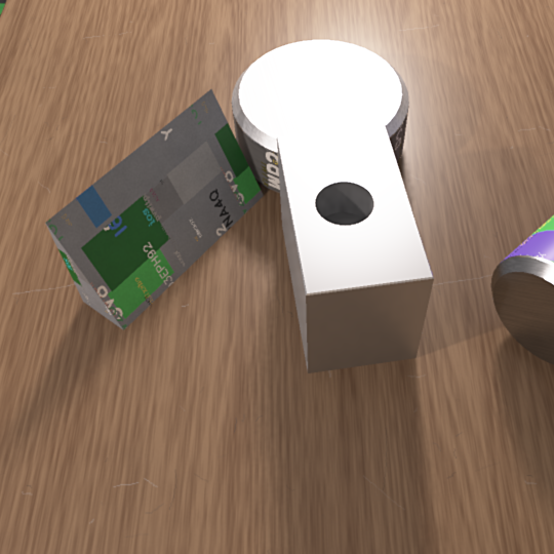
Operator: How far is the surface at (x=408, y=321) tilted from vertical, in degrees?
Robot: Approx. 0°
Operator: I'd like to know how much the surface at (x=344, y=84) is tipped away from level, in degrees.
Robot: Approx. 0°
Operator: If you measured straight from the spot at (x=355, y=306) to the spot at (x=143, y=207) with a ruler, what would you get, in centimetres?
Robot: Approx. 10.4 centimetres
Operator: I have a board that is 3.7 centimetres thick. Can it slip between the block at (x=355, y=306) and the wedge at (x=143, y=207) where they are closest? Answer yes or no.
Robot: No
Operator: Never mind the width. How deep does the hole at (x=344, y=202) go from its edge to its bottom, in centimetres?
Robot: Approx. 1.8 centimetres
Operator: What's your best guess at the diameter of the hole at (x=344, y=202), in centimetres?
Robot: Approx. 2.2 centimetres
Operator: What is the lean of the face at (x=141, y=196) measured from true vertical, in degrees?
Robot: Approx. 25°
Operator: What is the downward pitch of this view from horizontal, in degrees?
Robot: Approx. 54°
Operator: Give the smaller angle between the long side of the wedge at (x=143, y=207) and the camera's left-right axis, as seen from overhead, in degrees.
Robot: Approx. 52°
